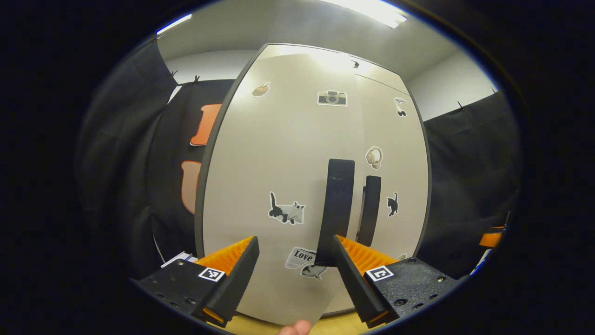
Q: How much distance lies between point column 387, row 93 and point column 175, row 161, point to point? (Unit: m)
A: 0.943 meters.
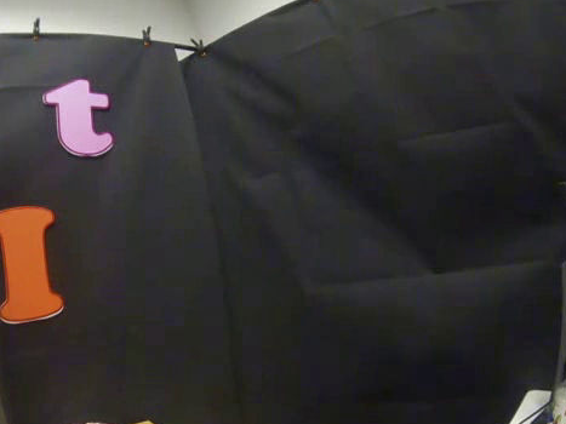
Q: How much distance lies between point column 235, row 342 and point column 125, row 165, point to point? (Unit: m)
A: 0.657 meters.
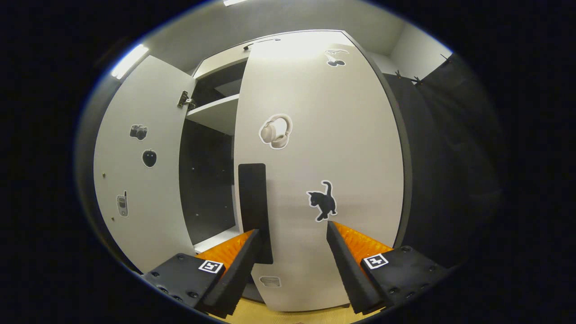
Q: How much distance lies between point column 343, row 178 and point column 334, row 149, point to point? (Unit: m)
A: 0.048 meters.
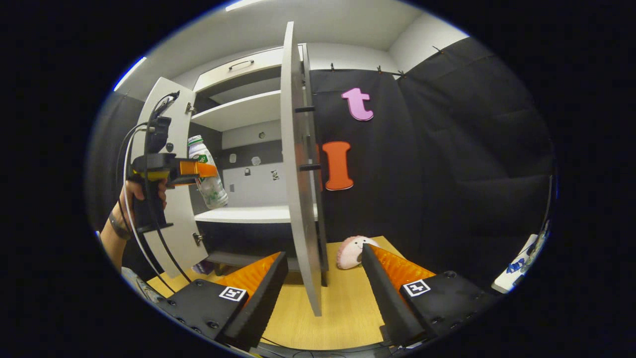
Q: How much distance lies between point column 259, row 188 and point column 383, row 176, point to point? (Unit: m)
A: 0.711 meters.
